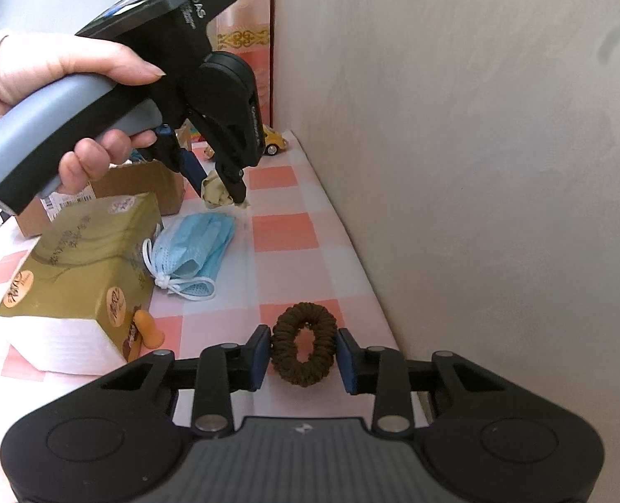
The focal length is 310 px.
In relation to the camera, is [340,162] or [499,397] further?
[340,162]

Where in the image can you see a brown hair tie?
[304,343]

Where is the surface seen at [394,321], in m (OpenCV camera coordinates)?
(0.058, 0.047, 0.202)

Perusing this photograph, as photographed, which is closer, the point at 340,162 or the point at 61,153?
the point at 61,153

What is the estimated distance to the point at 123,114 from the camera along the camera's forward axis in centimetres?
13.0

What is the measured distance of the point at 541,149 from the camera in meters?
0.078

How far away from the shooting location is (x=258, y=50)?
0.700 meters

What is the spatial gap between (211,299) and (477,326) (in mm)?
173

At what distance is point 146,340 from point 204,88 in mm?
158

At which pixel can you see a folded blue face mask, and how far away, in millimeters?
(198, 256), 204 millimeters

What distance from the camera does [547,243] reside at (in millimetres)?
81

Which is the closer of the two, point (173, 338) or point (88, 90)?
point (88, 90)

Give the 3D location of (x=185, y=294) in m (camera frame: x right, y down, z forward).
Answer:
(-0.091, 0.031, 0.211)

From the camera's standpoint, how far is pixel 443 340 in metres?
0.147

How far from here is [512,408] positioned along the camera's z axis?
0.173ft

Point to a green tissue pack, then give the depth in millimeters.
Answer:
(78, 268), 146 millimeters

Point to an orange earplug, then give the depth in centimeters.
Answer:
(148, 335), 17.3 centimeters

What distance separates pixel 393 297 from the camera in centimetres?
20.4

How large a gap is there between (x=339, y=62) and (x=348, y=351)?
267 mm

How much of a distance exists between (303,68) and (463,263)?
405 millimetres

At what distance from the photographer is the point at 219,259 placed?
0.775 feet
